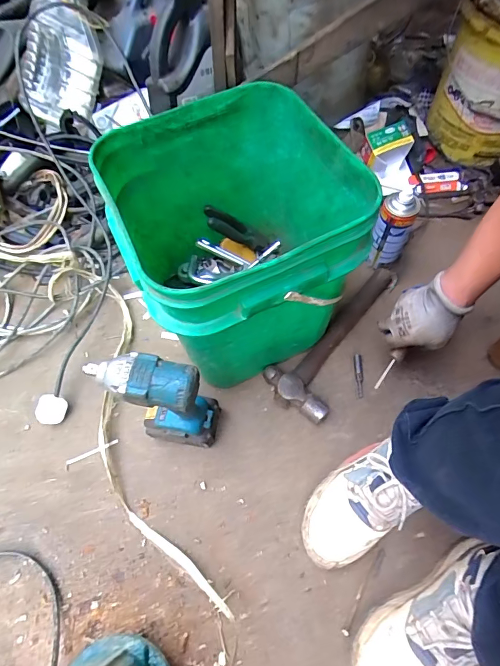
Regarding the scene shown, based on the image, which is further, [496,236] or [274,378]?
[274,378]

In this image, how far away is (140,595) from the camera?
1.882 feet

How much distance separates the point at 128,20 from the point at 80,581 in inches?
35.79

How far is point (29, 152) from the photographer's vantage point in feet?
2.469

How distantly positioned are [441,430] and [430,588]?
0.346m

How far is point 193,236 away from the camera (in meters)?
0.753

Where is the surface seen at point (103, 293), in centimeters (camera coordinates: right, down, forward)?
(-29.6, -8.0, 78.0)

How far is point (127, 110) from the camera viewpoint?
81.1 cm

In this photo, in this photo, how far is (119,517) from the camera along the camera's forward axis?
2.047ft

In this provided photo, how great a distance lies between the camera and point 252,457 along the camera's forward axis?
67.2cm

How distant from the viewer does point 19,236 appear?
0.802 meters

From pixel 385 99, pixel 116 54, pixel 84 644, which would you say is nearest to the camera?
pixel 84 644

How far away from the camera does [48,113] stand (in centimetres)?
78.5

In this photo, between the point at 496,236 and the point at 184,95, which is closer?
the point at 496,236

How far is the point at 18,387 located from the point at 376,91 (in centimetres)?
96.9

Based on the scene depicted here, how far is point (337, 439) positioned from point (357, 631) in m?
0.268

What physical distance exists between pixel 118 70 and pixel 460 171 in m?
0.737

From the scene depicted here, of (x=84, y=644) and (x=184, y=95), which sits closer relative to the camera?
(x=84, y=644)

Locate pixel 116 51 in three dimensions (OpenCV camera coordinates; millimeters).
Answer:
(-250, -527, 720)

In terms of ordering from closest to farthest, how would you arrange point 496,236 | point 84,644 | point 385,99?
point 496,236 < point 84,644 < point 385,99

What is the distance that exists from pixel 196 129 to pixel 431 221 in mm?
524

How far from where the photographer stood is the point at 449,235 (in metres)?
0.795

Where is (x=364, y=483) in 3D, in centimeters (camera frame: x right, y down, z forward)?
(16.6, 21.8, 55.9)
